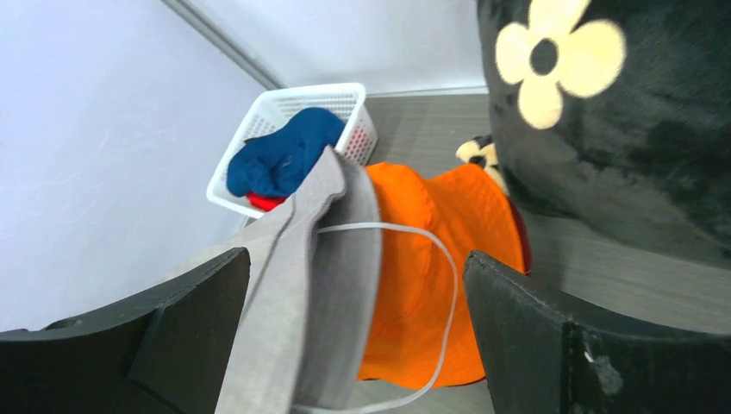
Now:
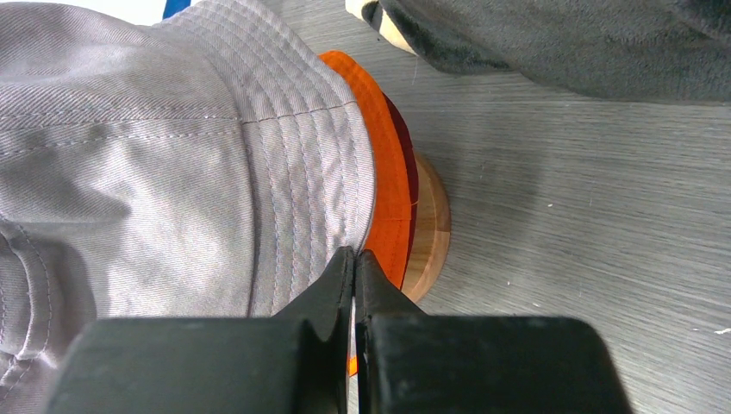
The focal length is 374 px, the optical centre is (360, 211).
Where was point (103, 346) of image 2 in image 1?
on the gripper
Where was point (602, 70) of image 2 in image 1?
[639, 232]
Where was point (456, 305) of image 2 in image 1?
hidden
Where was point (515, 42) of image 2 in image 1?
[593, 209]
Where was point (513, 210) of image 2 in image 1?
hidden
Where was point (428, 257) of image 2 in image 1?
hidden
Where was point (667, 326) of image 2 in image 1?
hidden
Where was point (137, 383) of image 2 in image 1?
on the gripper
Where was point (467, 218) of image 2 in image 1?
hidden
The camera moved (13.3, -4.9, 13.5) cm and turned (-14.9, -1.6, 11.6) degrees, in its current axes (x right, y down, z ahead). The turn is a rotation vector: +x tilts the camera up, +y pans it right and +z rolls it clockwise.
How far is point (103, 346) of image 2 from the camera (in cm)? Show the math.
In image 1: it moves with the camera, so can't triangulate
Depth ≈ 3.3 cm
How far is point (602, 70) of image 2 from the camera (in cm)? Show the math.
In image 1: (639, 232)
Lens distortion: small
Without the rotation = (639, 232) rotated by (14.9, 1.6, -11.6) degrees = (656, 72)
Disparity in x = 656 - 602 = 54 px
Pixels from centre = 656 - 360 = 296 px
Depth = (focal length × move right - pixels from centre × move ahead) / disparity = (374 × 13.3 - 296 × 13.5) / 54 = (4974.2 - 3996) / 54 = 978.2 / 54 = 18.1 cm
